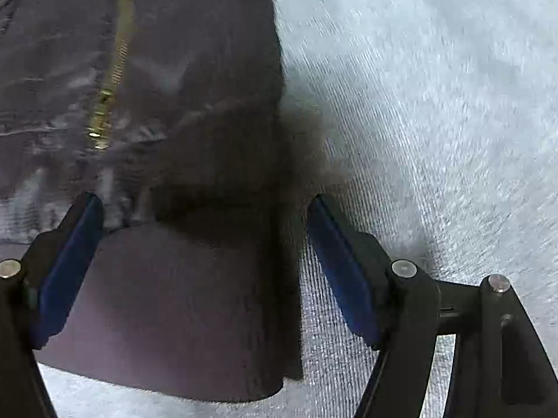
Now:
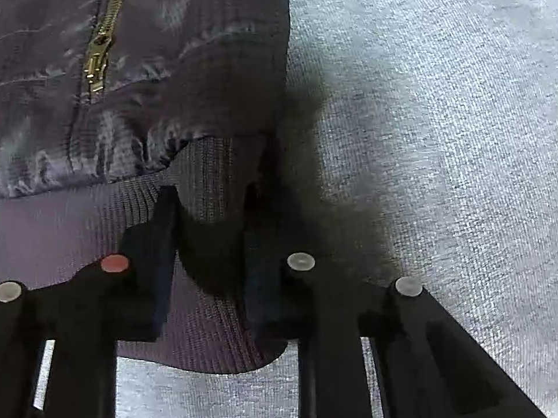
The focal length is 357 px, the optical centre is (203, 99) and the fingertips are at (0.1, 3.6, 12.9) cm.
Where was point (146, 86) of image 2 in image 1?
[141, 147]
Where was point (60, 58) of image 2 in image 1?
[66, 111]
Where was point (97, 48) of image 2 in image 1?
[101, 107]
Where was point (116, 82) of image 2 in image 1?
[117, 141]
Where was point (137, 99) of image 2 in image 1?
[132, 158]
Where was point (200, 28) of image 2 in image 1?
[200, 98]
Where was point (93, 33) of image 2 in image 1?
[96, 89]
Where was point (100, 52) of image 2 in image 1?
[103, 111]
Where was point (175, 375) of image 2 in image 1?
[180, 403]
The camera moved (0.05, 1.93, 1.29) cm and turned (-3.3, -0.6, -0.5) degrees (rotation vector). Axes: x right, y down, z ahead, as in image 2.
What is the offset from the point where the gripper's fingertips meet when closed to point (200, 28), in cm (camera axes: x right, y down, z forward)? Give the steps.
Match in image 1: (200, 98)
Lens distortion: small
Without the rotation = (200, 98) rotated by (3.3, 0.6, 0.5) degrees = (204, 77)
Shift in y = 77 - 28 = 49 px
Pixels from centre = 77 - 99 = -22 px
Depth = (focal length * move down - pixels from centre * move ahead) / shift = (357 * 1.93 - (-22) * 1.29) / 49 = (689.01 - (-28.38)) / 49 = 717.39 / 49 = 14.6 cm
Right of the camera = (x - centre x) * depth / focal length = (200 - 203) * 14.6 / 357 = -0.1 cm
Down from the camera = (y - centre y) * depth / focal length = (28 - 99) * 14.6 / 357 = -2.9 cm
Offset = (right, down, depth) - fingertips = (-0.1, -2.9, 14.6) - (0.1, 3.6, 12.9) = (-0.2, -6.5, 1.7) cm
Between the fingers? no
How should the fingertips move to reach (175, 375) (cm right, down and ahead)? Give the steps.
Match in image 1: (180, 403)
Lens distortion: too large to triangulate
Depth by eye ≈ 11.5 cm
Right of the camera ≈ -1.2 cm
Down from the camera ≈ 11.5 cm
Offset = (right, down, depth) - fingertips = (-1.2, 11.5, 11.5) - (0.1, 3.6, 12.9) = (-1.3, 7.9, -1.4) cm
Between the fingers? no
